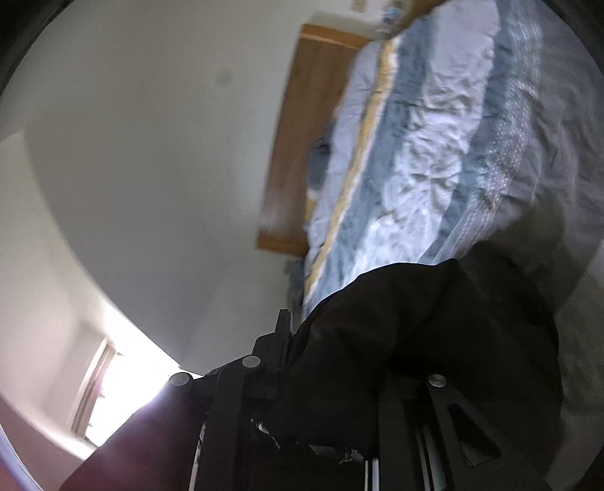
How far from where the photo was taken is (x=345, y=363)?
0.07 m

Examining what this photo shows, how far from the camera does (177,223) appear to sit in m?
1.98

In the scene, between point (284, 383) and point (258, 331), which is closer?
point (284, 383)

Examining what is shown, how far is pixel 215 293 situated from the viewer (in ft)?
6.57

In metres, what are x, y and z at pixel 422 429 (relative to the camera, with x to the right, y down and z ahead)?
(0.037, 0.055, 0.052)

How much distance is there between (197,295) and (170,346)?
584mm

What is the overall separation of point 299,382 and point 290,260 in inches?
81.83

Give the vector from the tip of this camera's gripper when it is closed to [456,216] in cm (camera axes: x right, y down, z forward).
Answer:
(22.9, -10.1, 17.0)

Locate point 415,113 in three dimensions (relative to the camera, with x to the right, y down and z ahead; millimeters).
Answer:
(286, -379, 470)

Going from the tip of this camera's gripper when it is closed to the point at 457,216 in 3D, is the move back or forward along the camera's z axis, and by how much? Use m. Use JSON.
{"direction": "forward", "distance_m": 0.167}

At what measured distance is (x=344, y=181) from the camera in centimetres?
124.0

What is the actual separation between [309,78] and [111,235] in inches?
66.10

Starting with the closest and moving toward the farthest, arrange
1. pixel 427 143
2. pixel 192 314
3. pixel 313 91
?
pixel 427 143 < pixel 313 91 < pixel 192 314

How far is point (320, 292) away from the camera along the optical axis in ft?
4.01

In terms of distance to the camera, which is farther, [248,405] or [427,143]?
[427,143]

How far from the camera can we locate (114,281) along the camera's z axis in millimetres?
1094

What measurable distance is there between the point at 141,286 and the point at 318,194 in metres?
1.44

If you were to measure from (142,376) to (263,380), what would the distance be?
6.685 ft

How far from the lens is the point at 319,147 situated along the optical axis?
4.794ft

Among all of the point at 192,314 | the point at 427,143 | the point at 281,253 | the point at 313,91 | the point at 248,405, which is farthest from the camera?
the point at 281,253

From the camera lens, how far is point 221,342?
1684 millimetres

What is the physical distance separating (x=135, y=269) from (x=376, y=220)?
1.59 meters

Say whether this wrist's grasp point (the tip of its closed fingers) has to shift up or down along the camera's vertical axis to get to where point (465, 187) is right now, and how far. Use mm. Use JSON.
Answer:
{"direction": "up", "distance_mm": 144}

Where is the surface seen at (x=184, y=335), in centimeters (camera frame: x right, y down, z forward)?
(-97.5, 62.1, 159.4)

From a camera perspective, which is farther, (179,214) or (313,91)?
(179,214)

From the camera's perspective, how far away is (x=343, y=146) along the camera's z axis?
3.834ft

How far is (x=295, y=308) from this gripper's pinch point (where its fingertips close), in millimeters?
2078
